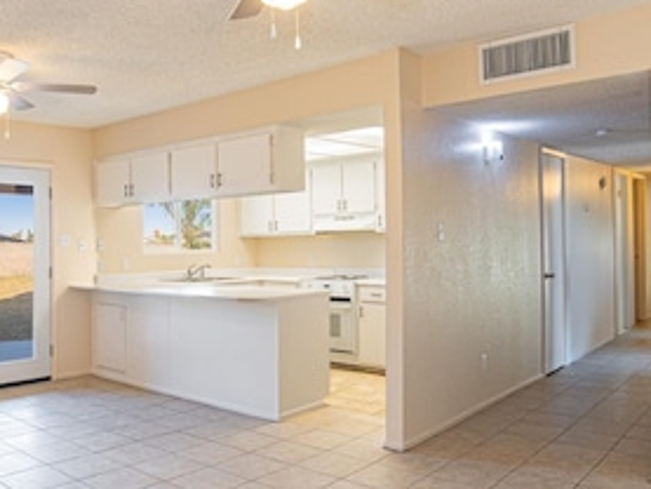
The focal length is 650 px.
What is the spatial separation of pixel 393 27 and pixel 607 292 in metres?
6.39

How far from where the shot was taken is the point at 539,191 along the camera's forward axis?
6646 millimetres

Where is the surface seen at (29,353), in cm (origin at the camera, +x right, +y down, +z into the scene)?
(-289, 106, 590)

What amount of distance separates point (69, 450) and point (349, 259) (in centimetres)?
461

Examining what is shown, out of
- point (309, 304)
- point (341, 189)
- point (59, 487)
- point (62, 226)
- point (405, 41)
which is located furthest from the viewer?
point (341, 189)

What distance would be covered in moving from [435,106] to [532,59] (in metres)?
0.67

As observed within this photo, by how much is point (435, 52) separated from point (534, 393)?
3144mm

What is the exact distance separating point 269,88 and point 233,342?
79.4 inches

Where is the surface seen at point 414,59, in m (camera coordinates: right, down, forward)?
(0.55, -1.22, 4.44)

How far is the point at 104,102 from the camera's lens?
5300 mm

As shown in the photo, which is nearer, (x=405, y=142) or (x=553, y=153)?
(x=405, y=142)

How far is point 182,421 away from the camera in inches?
187

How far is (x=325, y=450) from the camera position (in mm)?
4216

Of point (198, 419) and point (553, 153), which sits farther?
point (553, 153)

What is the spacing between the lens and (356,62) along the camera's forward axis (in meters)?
4.50

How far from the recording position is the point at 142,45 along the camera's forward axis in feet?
12.7

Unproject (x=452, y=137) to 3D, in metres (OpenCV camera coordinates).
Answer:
(0.87, -0.78, 4.95)

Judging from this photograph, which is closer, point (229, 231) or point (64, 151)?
point (64, 151)

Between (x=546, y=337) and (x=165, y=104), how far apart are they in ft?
14.1

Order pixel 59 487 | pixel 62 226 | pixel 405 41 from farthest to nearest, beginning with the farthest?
pixel 62 226, pixel 405 41, pixel 59 487

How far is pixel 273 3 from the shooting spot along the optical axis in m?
2.27

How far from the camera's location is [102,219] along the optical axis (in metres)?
6.57

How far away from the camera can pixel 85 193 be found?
6446mm
